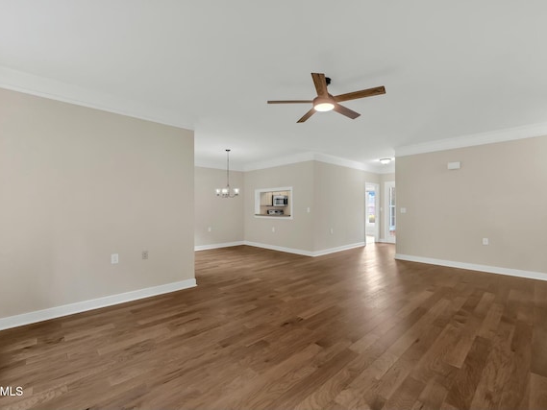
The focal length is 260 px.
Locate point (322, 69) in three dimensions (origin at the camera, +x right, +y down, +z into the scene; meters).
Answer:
(0.49, -1.35, 2.54)

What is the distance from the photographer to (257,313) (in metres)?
2.94

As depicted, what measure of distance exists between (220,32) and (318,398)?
272cm

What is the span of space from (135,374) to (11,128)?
2.77 m

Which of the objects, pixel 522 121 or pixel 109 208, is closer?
pixel 109 208

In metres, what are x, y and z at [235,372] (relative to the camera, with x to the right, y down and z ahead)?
(-0.28, 1.23, 1.90)

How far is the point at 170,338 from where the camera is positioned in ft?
7.90

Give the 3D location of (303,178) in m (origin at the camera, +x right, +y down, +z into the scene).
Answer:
(0.77, -0.68, 6.49)

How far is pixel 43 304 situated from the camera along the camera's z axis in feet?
9.31

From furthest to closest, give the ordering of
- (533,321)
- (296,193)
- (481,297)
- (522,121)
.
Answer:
(296,193)
(522,121)
(481,297)
(533,321)

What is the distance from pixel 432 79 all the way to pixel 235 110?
2.43 m

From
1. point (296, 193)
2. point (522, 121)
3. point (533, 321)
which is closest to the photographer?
point (533, 321)

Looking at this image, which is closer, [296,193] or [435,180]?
[435,180]

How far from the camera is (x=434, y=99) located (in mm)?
3195

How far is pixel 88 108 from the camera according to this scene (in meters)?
3.13

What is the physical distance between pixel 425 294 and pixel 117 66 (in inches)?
180

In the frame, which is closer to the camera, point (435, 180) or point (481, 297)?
point (481, 297)

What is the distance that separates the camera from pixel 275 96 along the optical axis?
3.16 m

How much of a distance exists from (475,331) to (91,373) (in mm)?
3333

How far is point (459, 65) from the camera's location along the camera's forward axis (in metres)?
2.44

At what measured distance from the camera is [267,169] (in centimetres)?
749

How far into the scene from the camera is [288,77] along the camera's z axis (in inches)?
106

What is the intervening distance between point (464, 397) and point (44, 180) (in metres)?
4.20
